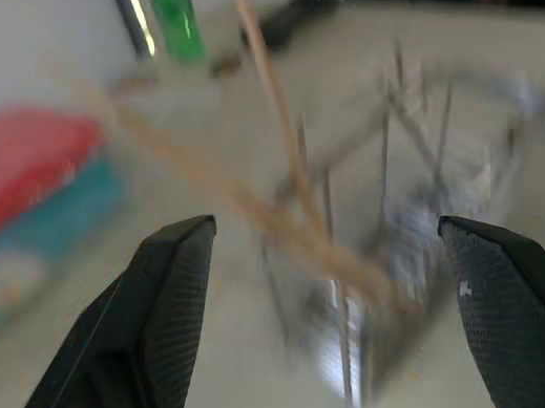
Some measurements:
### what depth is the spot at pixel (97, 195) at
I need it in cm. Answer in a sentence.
From the viewpoint of this photo, the spot at pixel (97, 195) is 42.1 cm away.

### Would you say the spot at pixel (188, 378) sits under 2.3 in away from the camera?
No

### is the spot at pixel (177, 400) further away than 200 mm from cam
No

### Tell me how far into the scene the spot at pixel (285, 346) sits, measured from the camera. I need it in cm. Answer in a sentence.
The spot at pixel (285, 346) is at a depth of 31.3 cm.

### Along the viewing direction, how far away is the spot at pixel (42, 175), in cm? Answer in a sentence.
The spot at pixel (42, 175) has a depth from the camera of 37.8 cm.

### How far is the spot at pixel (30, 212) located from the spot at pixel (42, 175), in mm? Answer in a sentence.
distance from the spot at pixel (30, 212) to the spot at pixel (42, 175) is roughly 34 mm

